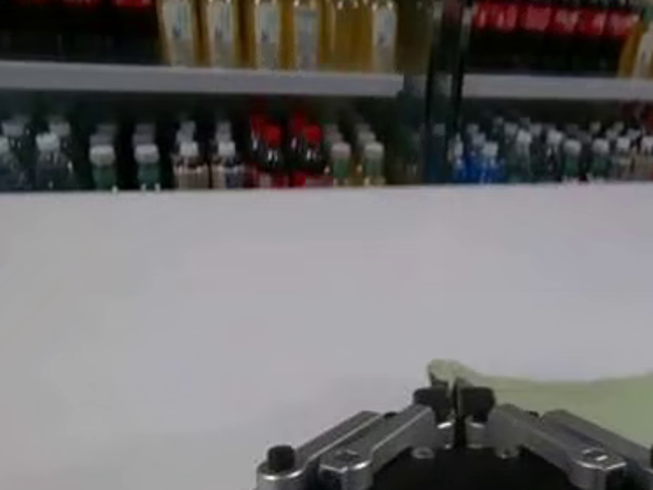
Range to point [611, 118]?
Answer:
It's 1.483 m away.
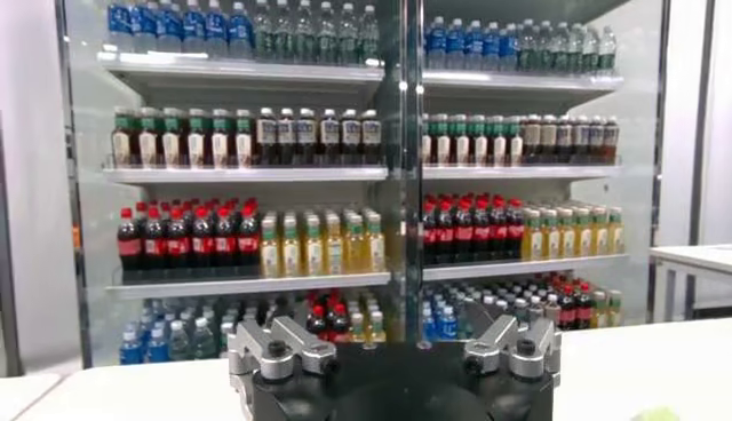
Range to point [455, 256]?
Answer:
It's 1.392 m away.
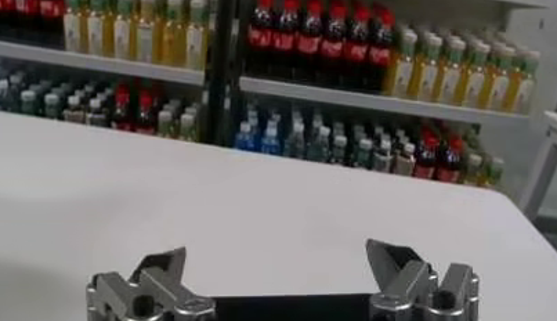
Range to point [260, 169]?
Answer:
It's 0.632 m away.
